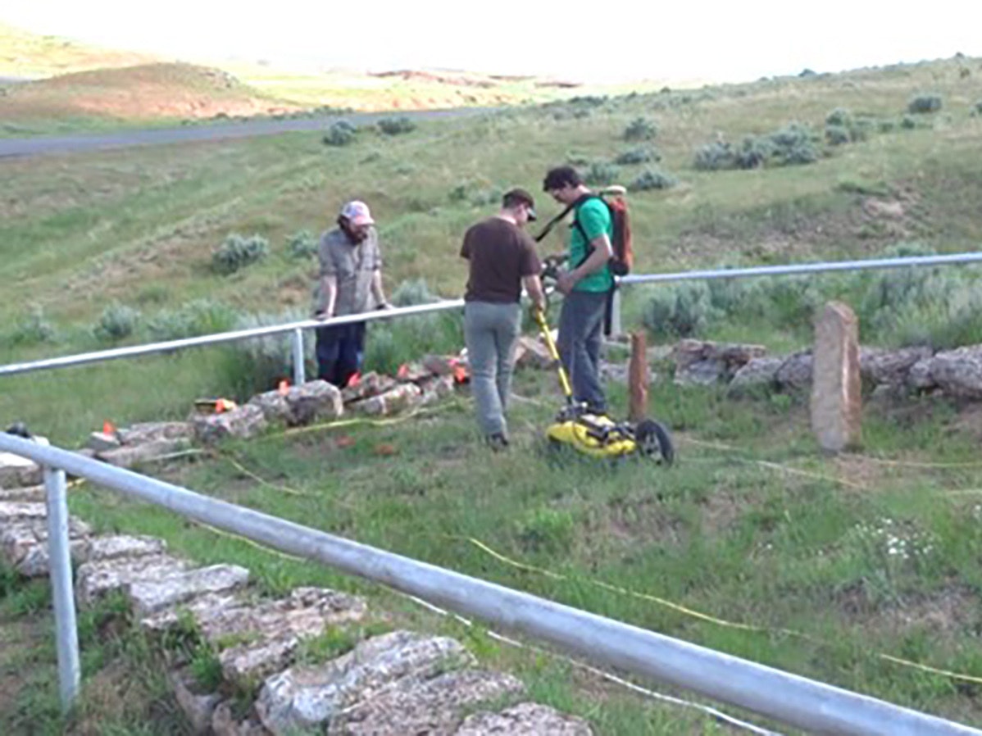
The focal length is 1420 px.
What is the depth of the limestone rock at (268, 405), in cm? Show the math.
Endpoints: (255, 395), (289, 424)
Physical size ≈ 34.6 cm
Size in the image = sqrt((289 - 255)^2 + (424 - 395)^2) = 45 px
Distance = focal length * physical size / size in the image = 1420 * 34.6 / 45 = 1091.8 cm
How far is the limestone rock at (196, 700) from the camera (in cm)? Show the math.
Endpoints: (171, 668), (210, 735)
Physical size ≈ 26.0 cm
Size in the image = sqrt((210 - 171)^2 + (735 - 668)^2) = 78 px
Distance = focal length * physical size / size in the image = 1420 * 26.0 / 78 = 473.3 cm
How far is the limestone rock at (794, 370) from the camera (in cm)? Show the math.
Endpoints: (796, 352), (796, 390)
Physical size ≈ 28.2 cm
Size in the image = 390 - 352 = 38 px
Distance = focal length * physical size / size in the image = 1420 * 28.2 / 38 = 1053.8 cm
